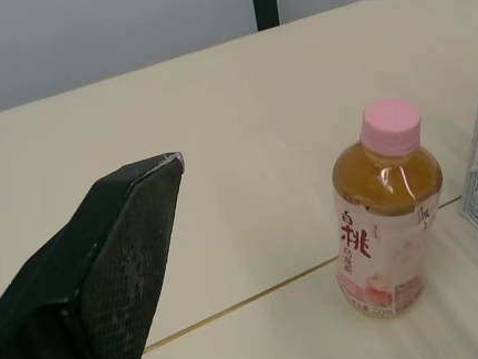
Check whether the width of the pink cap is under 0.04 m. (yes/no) yes
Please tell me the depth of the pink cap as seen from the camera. roughly 0.219 m
